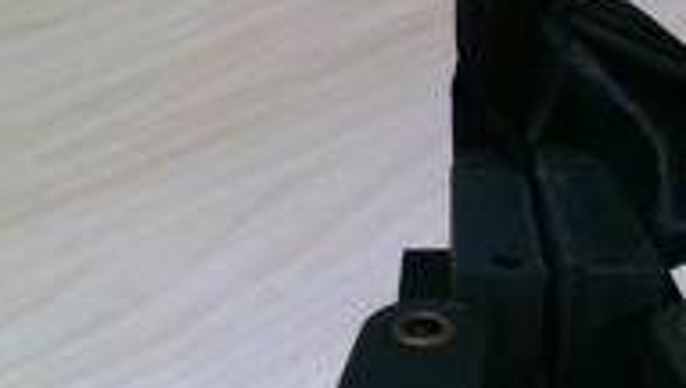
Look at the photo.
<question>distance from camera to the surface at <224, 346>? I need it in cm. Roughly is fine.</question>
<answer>24</answer>
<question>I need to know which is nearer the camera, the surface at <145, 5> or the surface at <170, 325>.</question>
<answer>surface at <170, 325></answer>
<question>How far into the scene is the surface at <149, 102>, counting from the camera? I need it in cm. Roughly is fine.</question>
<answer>29</answer>
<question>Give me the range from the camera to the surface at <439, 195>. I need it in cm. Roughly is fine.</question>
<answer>26</answer>
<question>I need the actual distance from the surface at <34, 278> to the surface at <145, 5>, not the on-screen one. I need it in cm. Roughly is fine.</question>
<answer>12</answer>
